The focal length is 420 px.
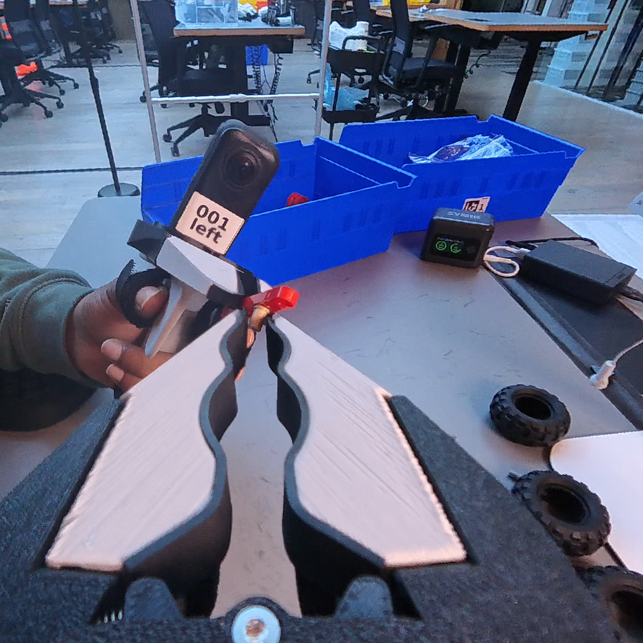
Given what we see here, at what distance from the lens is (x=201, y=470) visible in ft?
0.240

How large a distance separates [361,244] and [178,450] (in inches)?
20.39

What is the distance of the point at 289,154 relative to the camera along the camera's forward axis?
66.5cm

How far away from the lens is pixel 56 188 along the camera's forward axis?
100.81 inches

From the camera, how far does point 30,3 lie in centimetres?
364.4

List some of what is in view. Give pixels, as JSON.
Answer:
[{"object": "small tan peg", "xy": [254, 318]}]

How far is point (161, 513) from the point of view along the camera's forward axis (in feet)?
0.211

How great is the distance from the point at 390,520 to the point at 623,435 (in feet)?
1.274

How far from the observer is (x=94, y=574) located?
0.178ft

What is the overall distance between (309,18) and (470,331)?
280.2 centimetres

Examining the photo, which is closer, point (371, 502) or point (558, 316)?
point (371, 502)

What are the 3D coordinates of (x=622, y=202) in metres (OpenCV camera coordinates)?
(1.666, -0.644, 2.781)

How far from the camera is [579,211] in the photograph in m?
2.642

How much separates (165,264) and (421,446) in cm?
14.6

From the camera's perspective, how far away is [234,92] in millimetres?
2819

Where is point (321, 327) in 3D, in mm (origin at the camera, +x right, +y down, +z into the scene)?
(-5, 10, 468)
